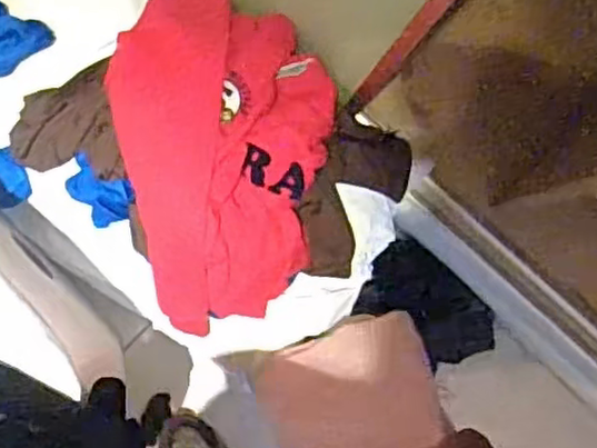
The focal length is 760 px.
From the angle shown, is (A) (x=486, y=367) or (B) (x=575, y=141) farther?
(A) (x=486, y=367)

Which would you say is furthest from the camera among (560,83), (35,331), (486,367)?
(486,367)

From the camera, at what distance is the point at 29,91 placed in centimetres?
96.7

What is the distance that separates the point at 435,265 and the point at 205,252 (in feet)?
1.462

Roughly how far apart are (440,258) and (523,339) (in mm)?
164

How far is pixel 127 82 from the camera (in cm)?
91.3

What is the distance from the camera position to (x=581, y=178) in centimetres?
100.1

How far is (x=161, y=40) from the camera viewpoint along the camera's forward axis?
92.1 centimetres

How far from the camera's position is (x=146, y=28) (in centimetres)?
94.1

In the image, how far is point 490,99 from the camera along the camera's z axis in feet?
3.380

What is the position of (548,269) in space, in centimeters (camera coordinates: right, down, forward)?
(33.7, 6.1, 109.9)

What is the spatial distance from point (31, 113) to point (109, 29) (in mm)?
152

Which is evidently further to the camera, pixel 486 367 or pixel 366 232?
pixel 486 367

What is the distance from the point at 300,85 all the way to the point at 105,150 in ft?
0.875

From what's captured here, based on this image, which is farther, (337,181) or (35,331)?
(337,181)

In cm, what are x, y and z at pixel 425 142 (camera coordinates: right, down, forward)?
(17.1, -11.2, 107.7)

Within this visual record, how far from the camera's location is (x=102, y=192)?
37.69 inches

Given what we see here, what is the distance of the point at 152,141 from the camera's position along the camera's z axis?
35.04 inches

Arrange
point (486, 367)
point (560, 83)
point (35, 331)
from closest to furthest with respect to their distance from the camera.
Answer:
point (35, 331), point (560, 83), point (486, 367)

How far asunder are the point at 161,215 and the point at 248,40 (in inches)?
9.80

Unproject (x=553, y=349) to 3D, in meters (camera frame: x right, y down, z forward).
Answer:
(0.354, 0.176, 1.139)

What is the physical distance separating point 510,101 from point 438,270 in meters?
0.300

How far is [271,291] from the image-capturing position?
3.105 feet
